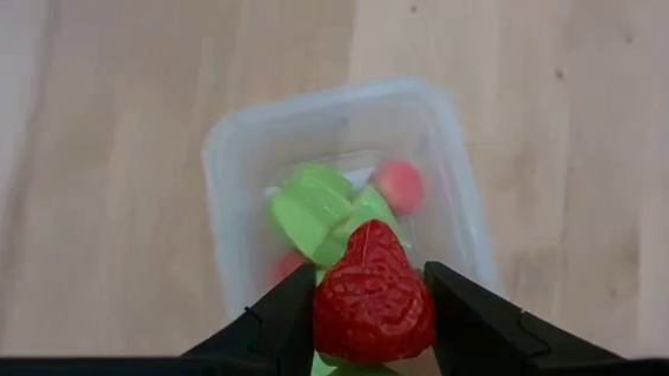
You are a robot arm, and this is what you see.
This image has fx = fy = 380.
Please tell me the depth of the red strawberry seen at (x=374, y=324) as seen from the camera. 8.3 centimeters
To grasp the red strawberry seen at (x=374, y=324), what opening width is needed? 2.7 centimeters
